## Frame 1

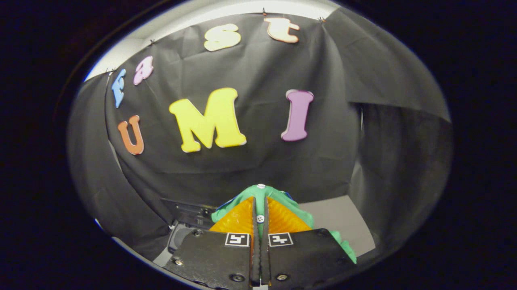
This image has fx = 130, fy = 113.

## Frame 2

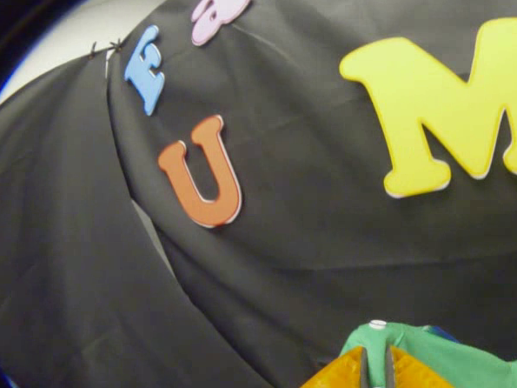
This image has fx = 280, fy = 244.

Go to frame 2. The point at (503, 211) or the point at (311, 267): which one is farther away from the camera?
point at (311, 267)
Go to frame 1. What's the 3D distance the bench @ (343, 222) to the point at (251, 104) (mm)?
724
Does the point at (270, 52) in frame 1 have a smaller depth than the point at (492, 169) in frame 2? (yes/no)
no
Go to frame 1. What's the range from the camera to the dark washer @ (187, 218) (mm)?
420
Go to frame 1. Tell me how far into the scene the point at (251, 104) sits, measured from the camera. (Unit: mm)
547
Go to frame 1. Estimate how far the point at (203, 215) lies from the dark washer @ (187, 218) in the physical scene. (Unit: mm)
120
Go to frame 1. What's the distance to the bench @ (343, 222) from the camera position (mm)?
372
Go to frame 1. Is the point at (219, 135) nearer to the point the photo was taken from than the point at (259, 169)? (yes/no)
yes
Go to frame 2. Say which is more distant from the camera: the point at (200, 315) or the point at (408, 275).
point at (200, 315)
